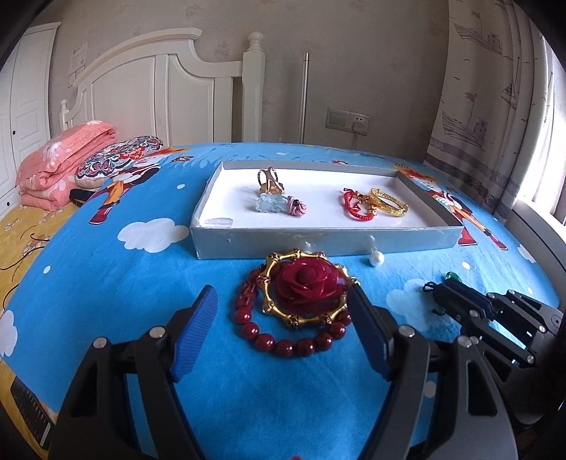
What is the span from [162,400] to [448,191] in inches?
22.60

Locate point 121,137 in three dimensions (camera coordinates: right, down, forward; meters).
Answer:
(-0.876, -0.522, 0.867)

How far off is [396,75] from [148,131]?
3.801 ft

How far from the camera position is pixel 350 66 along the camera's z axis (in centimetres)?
64.6

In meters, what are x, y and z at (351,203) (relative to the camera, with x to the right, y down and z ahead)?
(0.090, -0.039, 0.276)

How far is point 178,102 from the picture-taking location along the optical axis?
2.499 ft

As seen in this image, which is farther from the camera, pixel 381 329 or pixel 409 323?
pixel 409 323

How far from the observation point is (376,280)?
171 mm

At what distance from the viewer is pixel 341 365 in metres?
0.112

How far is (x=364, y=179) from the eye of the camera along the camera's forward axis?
1.087ft

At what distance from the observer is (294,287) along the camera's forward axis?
0.464ft

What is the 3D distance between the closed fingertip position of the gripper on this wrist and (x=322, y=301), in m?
0.030

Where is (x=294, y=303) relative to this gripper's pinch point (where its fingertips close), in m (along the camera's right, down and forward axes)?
(0.008, 0.012, 0.010)

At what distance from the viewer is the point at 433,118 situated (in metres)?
0.685

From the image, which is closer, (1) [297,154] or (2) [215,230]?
(2) [215,230]

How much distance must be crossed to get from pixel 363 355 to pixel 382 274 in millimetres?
83

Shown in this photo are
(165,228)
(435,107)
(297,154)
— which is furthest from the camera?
(435,107)

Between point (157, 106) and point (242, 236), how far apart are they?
101.6 cm

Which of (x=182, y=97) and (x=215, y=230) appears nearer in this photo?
(x=215, y=230)

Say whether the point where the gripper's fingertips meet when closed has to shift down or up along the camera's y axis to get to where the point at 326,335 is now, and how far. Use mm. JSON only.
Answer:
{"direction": "down", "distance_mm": 28}

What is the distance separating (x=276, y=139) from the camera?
0.867m

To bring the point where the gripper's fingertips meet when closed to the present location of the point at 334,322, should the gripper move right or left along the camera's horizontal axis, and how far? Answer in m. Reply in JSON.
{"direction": "right", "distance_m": 0.034}

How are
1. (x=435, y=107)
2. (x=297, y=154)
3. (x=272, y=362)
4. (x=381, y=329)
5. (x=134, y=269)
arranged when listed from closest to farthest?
(x=381, y=329), (x=272, y=362), (x=134, y=269), (x=297, y=154), (x=435, y=107)

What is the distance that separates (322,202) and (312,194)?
0.022m

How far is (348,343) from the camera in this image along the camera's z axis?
124 millimetres

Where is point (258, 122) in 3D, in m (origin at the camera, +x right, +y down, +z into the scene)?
(-0.095, -0.436, 0.783)

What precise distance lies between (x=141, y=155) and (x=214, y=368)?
0.703m
